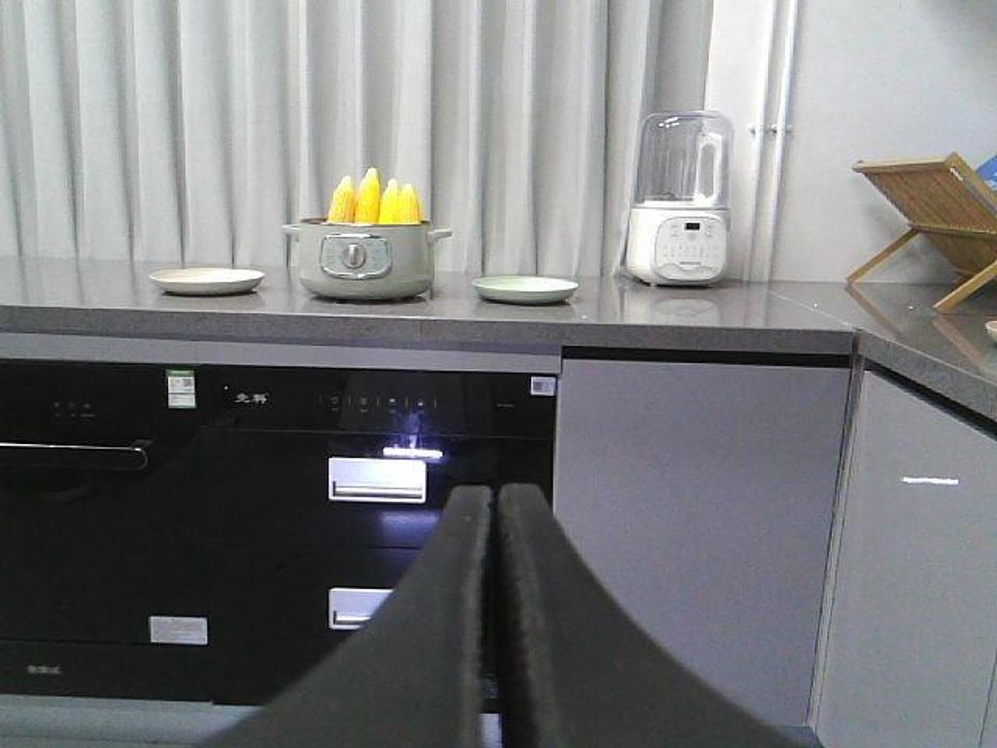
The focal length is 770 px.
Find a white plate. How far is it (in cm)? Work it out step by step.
Pixel: (514, 289)
Endpoints: (477, 289), (574, 289)
Apparent span = 574 − 477 = 97 px
Actual span ≈ 17.2 cm
Distance from the camera = focal length × actual span ÷ apparent span = 770 × 17.2 ÷ 97 = 136.5 cm
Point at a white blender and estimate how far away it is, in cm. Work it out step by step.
Pixel: (679, 218)
Endpoints: (676, 283), (681, 112)
Apparent span = √((681 − 676)² + (283 − 112)²) = 171 px
Actual span ≈ 35.8 cm
Distance from the camera = focal length × actual span ÷ apparent span = 770 × 35.8 ÷ 171 = 161.2 cm
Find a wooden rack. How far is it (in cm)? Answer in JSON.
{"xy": [946, 203], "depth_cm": 147.5}
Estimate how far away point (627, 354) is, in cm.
123.9
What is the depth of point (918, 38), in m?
1.710
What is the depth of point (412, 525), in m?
1.311
